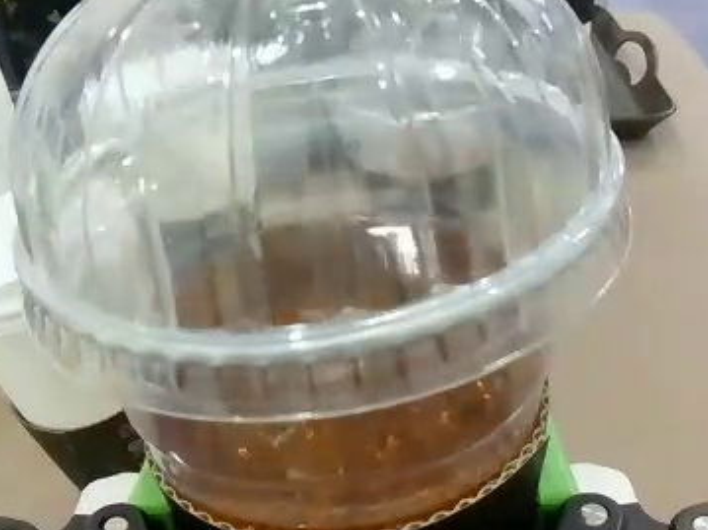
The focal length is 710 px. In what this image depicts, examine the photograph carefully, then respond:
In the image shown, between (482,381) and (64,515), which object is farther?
(64,515)

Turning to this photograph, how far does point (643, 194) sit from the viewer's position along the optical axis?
1.635 ft

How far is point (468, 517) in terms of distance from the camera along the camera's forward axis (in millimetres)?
99

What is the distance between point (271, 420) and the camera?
0.267 feet

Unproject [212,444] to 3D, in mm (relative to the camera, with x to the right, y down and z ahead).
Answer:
(-19, 24, 92)

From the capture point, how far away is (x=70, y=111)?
0.282 ft

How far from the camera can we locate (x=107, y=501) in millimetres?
105

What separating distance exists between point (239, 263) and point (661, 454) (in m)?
0.312

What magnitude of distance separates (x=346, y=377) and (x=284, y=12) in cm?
4.3

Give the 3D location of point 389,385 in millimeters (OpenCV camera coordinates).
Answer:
(4, 14, 81)

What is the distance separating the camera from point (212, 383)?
0.264 feet

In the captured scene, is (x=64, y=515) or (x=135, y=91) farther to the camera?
(x=64, y=515)

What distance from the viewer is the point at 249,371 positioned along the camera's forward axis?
7.9 cm

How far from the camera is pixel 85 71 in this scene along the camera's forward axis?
8.6cm

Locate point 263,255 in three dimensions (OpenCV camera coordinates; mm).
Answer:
(-10, -1, 80)

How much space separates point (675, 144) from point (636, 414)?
0.947ft

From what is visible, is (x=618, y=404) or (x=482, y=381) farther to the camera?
(x=618, y=404)

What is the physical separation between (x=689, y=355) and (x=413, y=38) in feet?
1.157

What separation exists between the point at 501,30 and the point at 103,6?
0.176ft

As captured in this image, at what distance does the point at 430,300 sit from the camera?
0.080 m

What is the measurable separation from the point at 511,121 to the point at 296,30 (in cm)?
2.8
